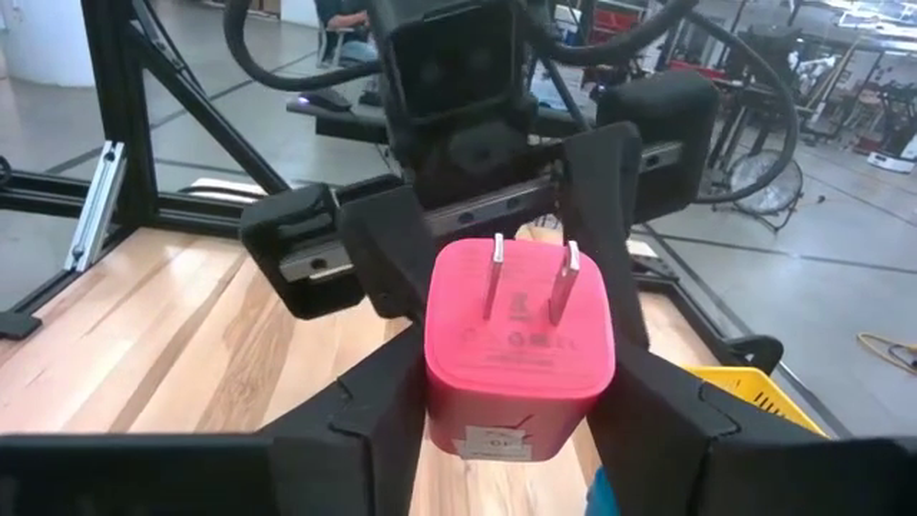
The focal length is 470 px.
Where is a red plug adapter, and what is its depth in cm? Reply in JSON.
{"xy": [517, 338], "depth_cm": 8.4}
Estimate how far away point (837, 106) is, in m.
4.565
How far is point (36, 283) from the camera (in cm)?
45.9
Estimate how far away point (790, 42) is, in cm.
429.3
